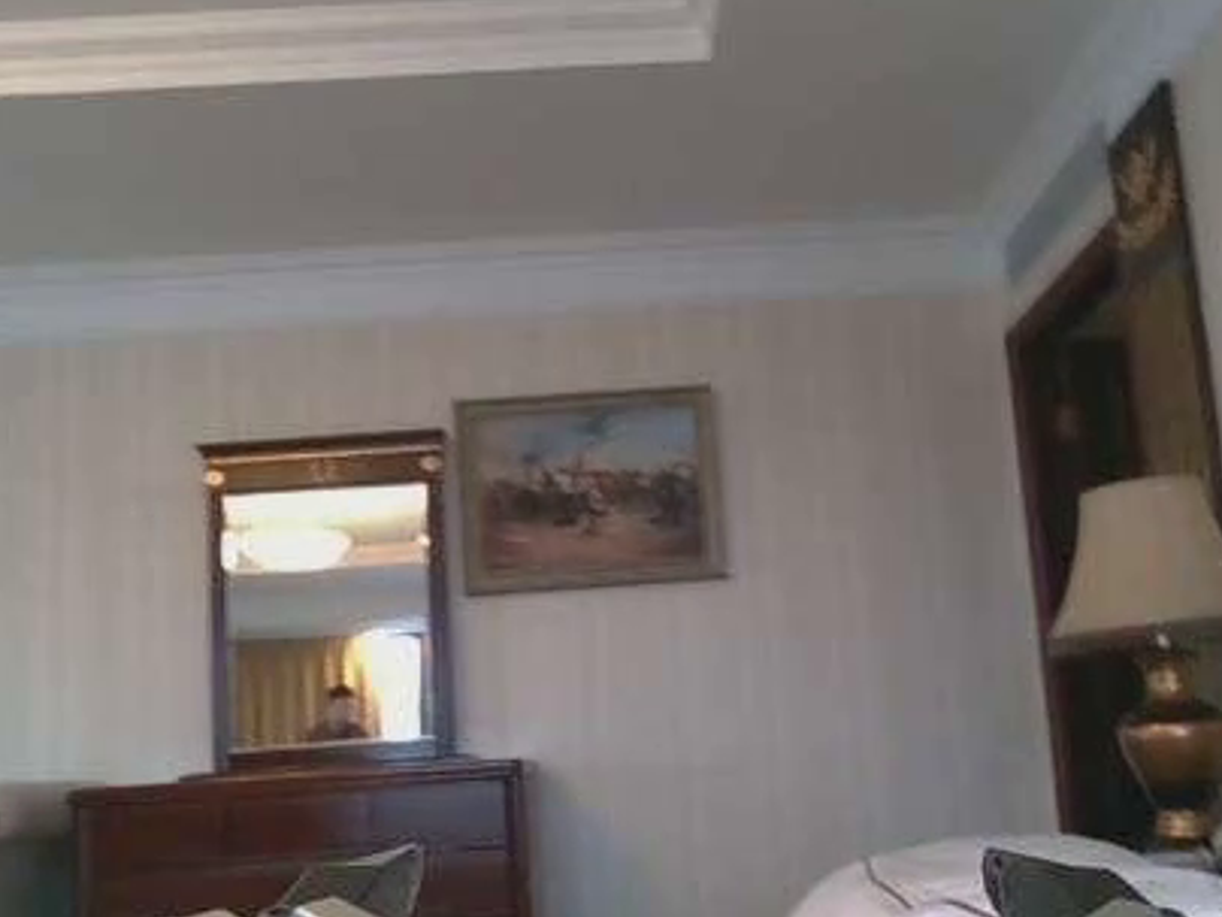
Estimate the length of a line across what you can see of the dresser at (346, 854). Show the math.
Real size ≈ 106.8 cm
Opposite edges: (78, 862), (523, 849)
Apparent size = sqrt((523 - 78)^2 + (862 - 849)^2) = 445 px
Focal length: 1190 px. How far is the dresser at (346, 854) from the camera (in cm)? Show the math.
Depth = focal length * real size / apparent size = 1190 * 106.8 / 445 = 285.6 cm
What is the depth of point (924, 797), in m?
3.339
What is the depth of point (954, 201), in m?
3.452
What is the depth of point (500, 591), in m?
3.388
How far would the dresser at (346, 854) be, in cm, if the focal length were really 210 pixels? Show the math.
Depth = focal length * real size / apparent size = 210 * 106.8 / 445 = 50.4 cm
